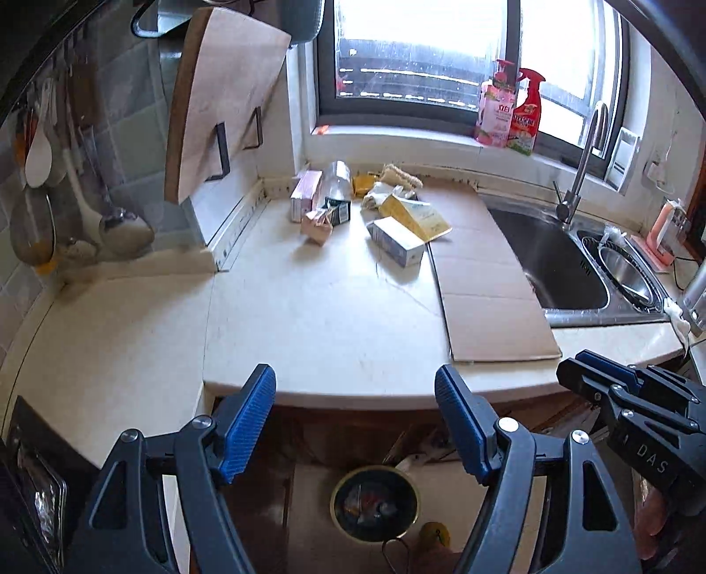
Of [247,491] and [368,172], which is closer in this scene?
[247,491]

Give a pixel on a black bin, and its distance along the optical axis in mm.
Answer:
(375, 504), 725 mm

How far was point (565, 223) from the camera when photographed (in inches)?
21.98

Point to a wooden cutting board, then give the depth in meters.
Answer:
(221,97), 0.229 meters

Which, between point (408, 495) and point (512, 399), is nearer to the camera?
point (512, 399)

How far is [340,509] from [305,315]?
0.679 m

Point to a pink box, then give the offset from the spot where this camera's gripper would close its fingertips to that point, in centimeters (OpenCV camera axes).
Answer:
[306, 194], offset (-8.0, -22.0, 32.4)

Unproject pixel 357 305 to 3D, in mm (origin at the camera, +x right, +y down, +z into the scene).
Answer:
(7, 8, 346)

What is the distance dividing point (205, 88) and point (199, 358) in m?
0.308

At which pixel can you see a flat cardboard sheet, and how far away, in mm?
(481,270), 385 mm

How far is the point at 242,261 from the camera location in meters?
0.411

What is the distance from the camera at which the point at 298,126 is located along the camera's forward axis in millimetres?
517

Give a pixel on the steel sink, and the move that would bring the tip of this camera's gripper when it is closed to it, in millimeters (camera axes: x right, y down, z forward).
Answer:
(556, 261), offset (563, -139, 454)

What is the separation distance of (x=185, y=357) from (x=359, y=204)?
426 millimetres

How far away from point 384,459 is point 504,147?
35.86 inches

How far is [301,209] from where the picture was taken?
0.462 metres

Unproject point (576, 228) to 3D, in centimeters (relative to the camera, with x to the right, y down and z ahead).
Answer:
(65.0, -20.5, 56.2)

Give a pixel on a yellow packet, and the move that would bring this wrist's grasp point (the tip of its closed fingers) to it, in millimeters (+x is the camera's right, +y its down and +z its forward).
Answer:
(415, 217), offset (110, -175, 310)

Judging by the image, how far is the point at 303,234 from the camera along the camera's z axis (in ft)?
1.504

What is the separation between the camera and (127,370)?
0.266 metres

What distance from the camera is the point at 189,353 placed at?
293 millimetres

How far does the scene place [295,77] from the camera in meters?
0.435

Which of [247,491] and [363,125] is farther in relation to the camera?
[363,125]
